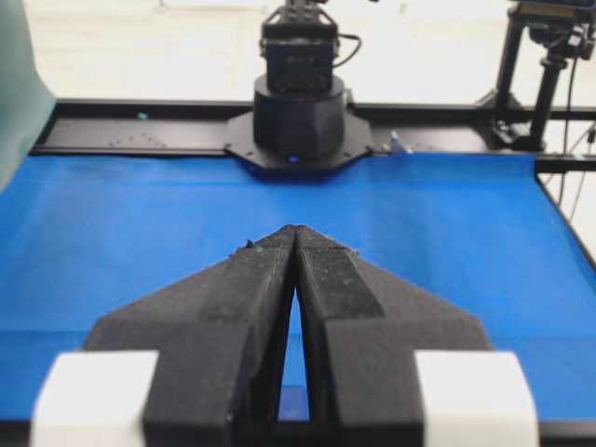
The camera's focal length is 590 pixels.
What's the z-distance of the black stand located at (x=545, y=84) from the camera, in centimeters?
about 82.5 centimeters
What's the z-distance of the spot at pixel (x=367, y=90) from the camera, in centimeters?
about 230.3 centimeters
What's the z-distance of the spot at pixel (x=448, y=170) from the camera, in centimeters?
about 76.1 centimeters
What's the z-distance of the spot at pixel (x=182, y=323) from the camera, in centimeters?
about 9.2 centimeters
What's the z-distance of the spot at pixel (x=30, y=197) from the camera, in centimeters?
about 71.3 centimeters
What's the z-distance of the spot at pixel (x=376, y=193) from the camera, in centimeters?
about 73.0 centimeters
